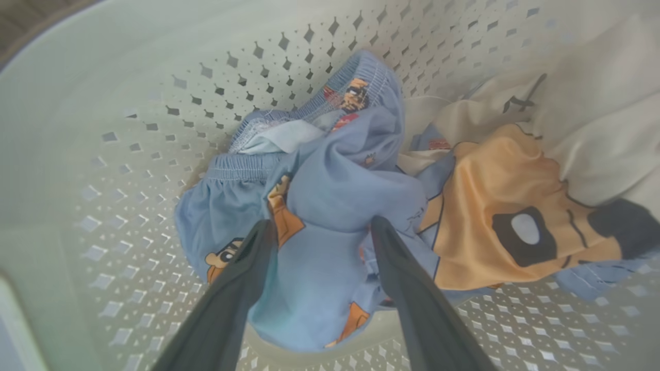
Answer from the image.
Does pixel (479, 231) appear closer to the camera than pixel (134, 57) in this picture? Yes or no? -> no
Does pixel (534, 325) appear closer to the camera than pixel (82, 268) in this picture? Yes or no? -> no
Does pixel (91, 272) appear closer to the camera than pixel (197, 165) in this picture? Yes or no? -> yes
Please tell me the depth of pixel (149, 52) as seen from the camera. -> 8.6 centimeters
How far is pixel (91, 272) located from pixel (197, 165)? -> 6.6 centimeters
